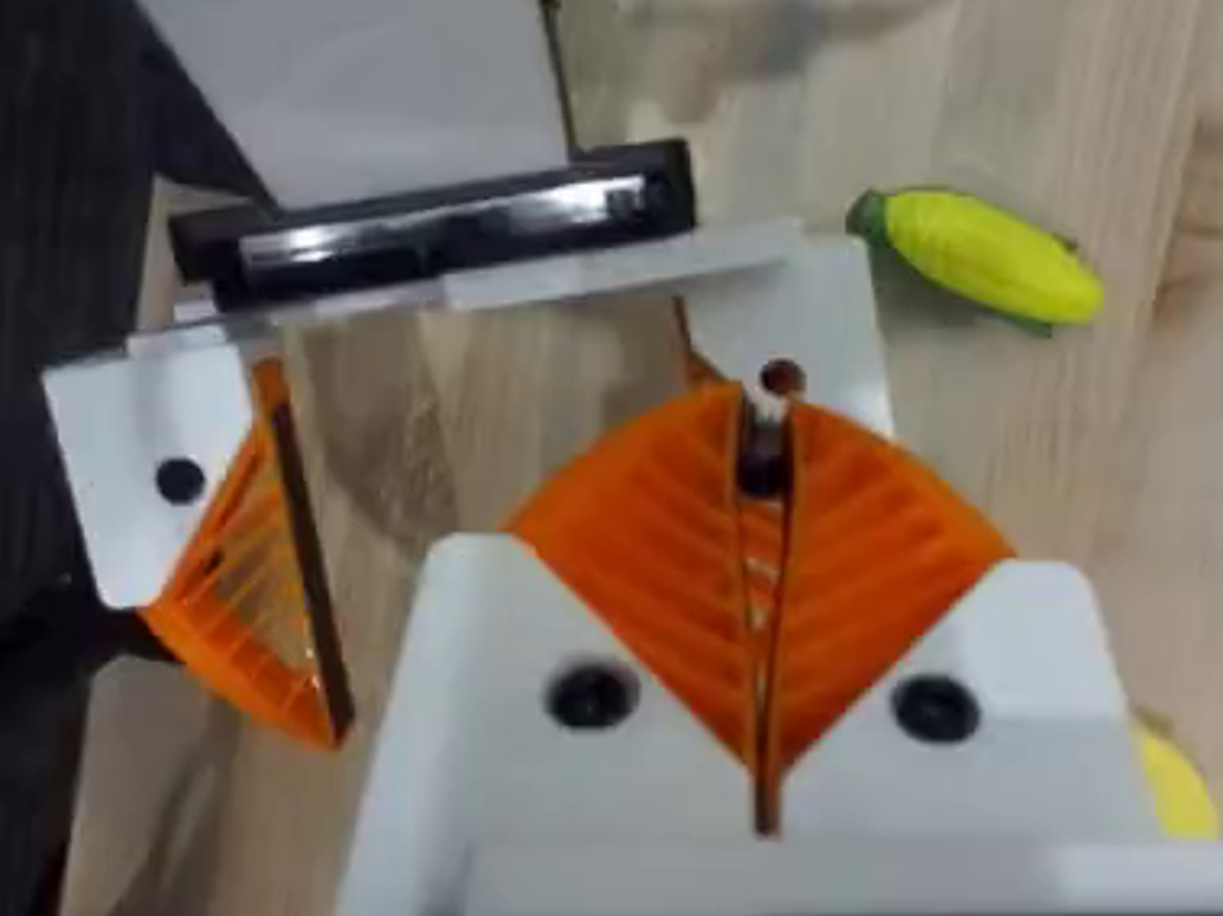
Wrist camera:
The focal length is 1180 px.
### Would the yellow corn vegetable go between two walls 20mm apart?
no

### Work out how far the yellow corn vegetable is from the camera's viewpoint. (Unit: millimeters)
The depth of the yellow corn vegetable is 400mm.

### Measure the yellow corn vegetable for me, longest side. (Unit: millimeters)
The longest measurement of the yellow corn vegetable is around 90mm.

